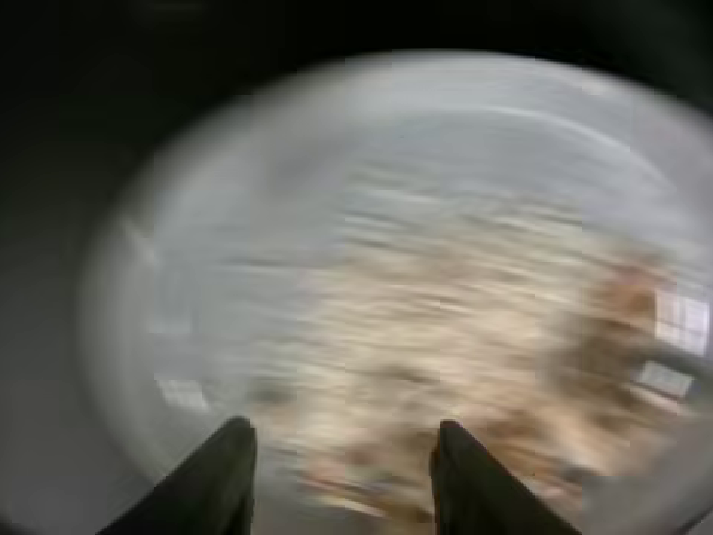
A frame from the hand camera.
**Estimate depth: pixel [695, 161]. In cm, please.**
12.1 cm

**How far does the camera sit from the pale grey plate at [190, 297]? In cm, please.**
15.1 cm

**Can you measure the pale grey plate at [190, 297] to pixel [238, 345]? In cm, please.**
2.3 cm

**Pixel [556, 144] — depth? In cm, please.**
12.3 cm

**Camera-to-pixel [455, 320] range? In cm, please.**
15.1 cm

